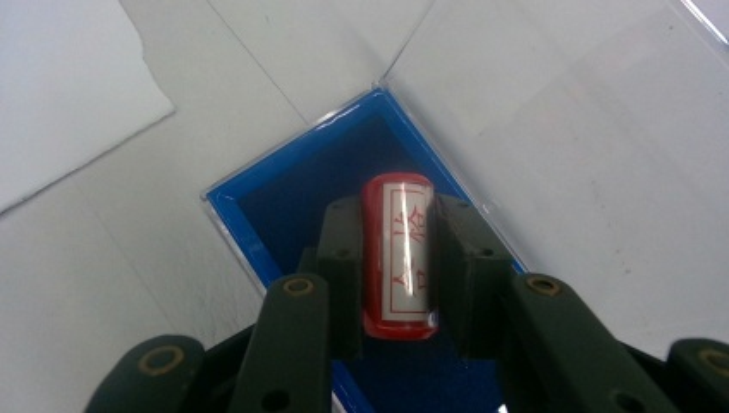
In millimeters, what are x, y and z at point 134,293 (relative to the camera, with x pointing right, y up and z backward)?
(-89, -34, -145)

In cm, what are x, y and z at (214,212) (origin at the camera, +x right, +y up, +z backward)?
(-5.6, -0.2, -14.0)

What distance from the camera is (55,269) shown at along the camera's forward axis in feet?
0.474

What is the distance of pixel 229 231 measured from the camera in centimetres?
13.7

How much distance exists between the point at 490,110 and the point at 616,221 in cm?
7.5

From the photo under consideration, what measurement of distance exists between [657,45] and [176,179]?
239 mm

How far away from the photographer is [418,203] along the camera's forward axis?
91mm

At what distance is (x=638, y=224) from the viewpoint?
6.57 inches

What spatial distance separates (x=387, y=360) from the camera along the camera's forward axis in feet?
0.437

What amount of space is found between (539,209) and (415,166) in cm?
6.2

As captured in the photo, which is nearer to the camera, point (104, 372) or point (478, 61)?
point (104, 372)

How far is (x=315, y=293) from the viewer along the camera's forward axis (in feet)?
0.223

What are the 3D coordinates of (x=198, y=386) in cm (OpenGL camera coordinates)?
(-2.5, -2.7, -5.6)

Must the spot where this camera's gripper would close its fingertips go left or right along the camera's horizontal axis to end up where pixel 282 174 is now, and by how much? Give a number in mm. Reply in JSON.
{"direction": "left", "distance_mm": 40}

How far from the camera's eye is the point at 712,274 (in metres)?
0.165

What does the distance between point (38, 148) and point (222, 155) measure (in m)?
0.075

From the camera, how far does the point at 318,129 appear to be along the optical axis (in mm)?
147

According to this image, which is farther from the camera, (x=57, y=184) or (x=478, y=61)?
(x=478, y=61)

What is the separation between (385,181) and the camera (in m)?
0.093

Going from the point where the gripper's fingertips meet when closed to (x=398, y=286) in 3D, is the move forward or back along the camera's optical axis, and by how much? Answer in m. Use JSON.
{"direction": "back", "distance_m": 0.026}

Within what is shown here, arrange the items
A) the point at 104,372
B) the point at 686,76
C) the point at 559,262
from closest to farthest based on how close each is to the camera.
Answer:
the point at 104,372, the point at 559,262, the point at 686,76

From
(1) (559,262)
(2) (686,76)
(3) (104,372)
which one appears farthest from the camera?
(2) (686,76)

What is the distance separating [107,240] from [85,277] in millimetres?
16

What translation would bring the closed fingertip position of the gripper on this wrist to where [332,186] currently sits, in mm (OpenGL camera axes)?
(-21, 14, -32)

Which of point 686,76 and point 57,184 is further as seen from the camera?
point 686,76

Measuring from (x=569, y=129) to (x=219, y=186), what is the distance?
0.157m

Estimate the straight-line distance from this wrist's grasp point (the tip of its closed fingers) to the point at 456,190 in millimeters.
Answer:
45
